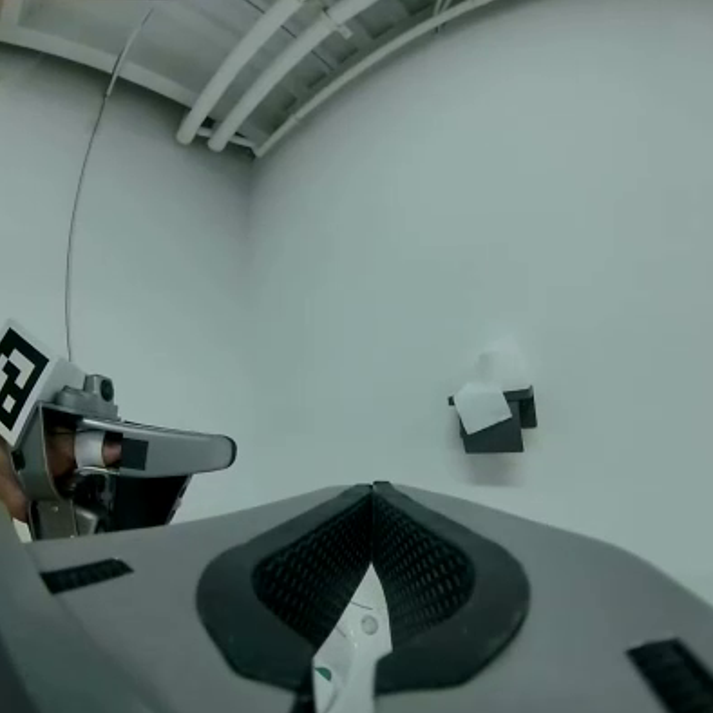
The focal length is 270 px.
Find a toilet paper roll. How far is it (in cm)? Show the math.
Location: (478, 404)
Edge pixels: (458, 414), (502, 394)
Size in pixels = sqrt((502 - 458)^2 + (414 - 394)^2) = 48 px
Actual size: about 10.2 cm
Distance from the camera = focal length * actual size / size in pixels = 270 * 10.2 / 48 = 57.4 cm
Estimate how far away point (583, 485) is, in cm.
48.0
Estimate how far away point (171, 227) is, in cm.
106.4
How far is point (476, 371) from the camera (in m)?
0.650
